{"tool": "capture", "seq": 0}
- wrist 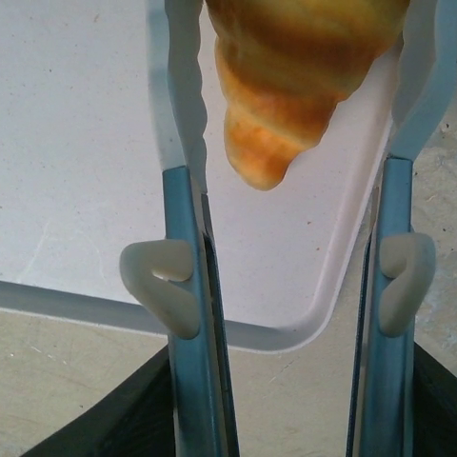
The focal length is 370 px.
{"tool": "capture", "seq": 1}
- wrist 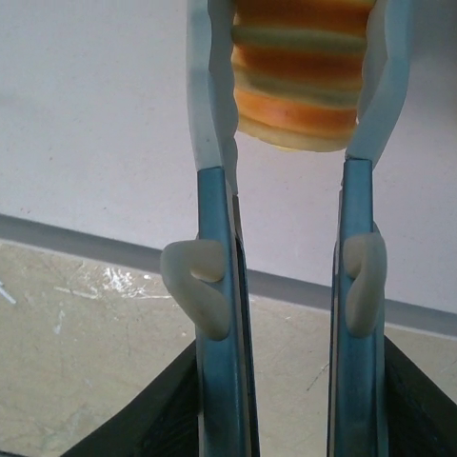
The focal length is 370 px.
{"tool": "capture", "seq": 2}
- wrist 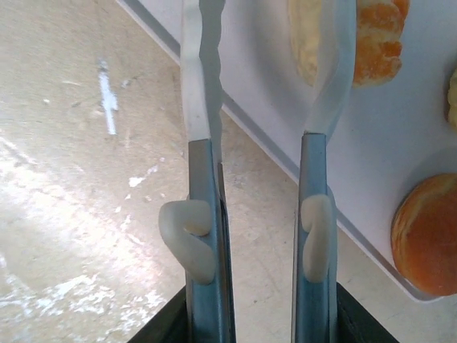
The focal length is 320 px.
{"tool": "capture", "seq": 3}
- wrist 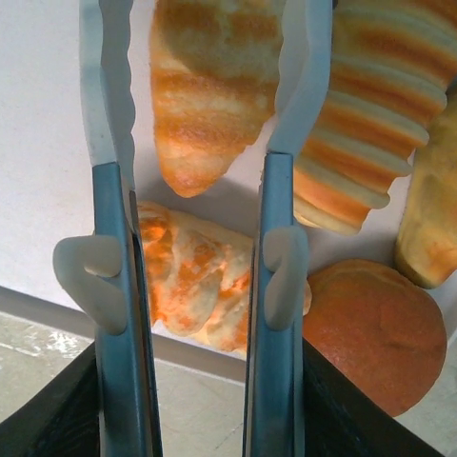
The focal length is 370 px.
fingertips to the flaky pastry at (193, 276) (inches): 2.9
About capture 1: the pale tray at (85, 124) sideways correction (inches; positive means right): -4.0
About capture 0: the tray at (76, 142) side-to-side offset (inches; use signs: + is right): -4.0
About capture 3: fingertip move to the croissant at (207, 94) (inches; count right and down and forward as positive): (0.1, -2.0, 3.5)
